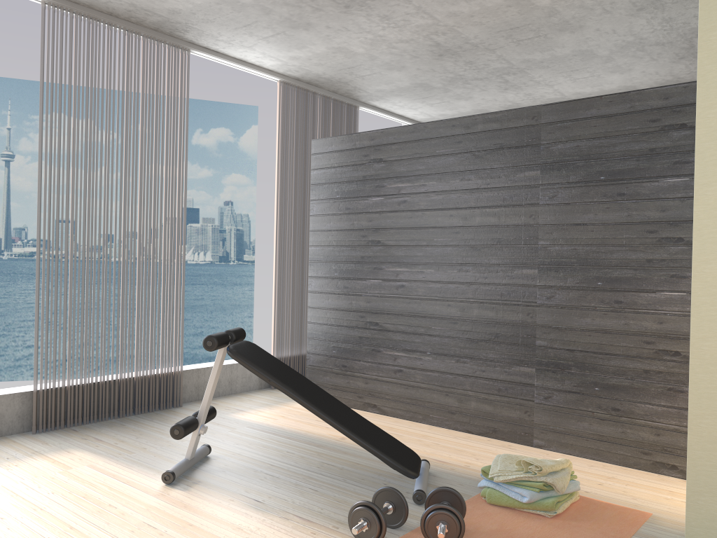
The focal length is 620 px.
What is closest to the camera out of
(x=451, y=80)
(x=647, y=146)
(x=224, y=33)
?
(x=647, y=146)

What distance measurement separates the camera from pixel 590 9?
155 inches

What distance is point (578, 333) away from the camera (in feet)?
12.2

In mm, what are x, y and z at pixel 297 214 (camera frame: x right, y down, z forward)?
(-555, -497, 5685)

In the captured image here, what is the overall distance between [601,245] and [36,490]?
327 centimetres

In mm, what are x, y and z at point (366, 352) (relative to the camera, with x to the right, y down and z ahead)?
(61, 634, 4742)

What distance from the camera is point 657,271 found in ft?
11.3

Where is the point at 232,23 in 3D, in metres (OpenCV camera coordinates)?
(-0.87, -1.70, 4.30)

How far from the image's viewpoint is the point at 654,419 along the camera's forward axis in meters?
3.44

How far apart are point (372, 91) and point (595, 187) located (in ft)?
9.29

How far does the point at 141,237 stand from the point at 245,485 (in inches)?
86.1

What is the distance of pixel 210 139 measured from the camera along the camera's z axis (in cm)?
3339

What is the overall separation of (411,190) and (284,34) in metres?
1.45

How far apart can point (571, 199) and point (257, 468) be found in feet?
7.87

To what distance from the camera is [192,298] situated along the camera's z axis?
109 ft

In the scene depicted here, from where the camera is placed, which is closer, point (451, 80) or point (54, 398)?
point (54, 398)

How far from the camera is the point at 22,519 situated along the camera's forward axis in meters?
2.64

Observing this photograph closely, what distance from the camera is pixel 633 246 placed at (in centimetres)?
353

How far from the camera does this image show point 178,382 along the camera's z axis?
4725mm

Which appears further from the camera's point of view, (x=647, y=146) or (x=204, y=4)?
(x=204, y=4)

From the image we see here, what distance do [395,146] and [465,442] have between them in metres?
2.15

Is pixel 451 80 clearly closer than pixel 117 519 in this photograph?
No

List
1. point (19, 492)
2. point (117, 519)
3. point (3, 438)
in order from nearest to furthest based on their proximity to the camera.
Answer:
point (117, 519) → point (19, 492) → point (3, 438)
